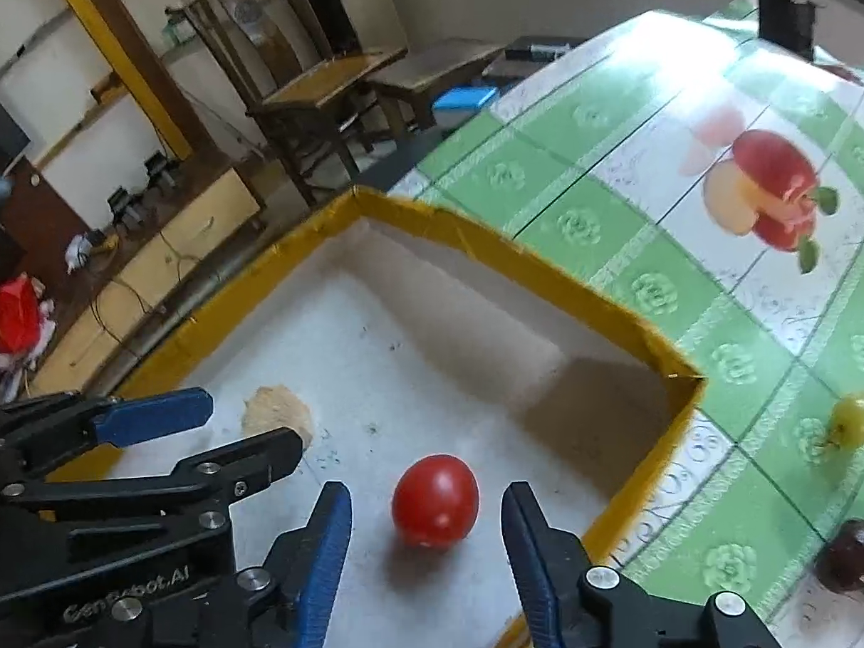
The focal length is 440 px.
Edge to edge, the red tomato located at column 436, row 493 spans 2.9 centimetres.
